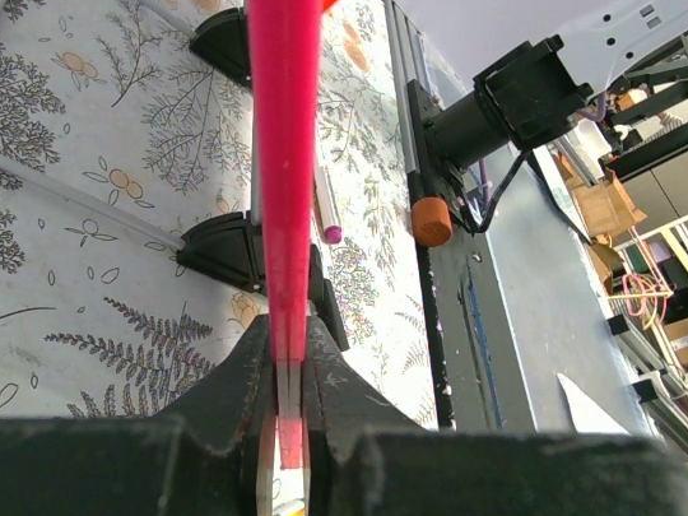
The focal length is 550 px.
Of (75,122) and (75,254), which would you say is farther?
(75,122)

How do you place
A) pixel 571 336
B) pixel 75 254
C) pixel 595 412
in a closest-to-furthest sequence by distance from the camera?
pixel 75 254, pixel 595 412, pixel 571 336

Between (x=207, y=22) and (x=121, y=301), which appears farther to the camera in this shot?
(x=207, y=22)

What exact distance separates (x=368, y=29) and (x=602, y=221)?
3157 mm

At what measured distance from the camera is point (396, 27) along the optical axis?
0.71 metres

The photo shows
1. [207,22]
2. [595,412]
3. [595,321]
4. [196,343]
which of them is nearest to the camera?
[196,343]

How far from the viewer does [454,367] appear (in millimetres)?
391

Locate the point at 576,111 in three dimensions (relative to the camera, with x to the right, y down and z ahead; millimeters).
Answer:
(212, -135, 523)

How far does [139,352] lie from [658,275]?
13.738ft

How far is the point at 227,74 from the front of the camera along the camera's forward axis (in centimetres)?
33.2

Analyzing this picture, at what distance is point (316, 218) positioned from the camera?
338mm

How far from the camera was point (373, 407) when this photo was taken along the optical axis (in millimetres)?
87

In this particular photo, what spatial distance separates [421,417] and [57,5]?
28.9cm

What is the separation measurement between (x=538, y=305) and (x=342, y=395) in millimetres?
570

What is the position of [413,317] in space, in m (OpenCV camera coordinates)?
(0.046, 0.041, 0.379)

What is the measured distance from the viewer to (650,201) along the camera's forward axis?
4.10m

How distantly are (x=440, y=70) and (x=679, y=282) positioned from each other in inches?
146.73

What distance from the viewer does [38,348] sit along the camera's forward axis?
6.51 inches

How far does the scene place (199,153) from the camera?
0.28 m

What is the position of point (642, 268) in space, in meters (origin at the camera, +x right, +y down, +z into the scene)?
(2.023, 0.070, 3.903)

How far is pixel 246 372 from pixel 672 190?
15.054ft

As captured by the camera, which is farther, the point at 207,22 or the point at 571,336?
the point at 571,336

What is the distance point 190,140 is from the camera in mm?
276
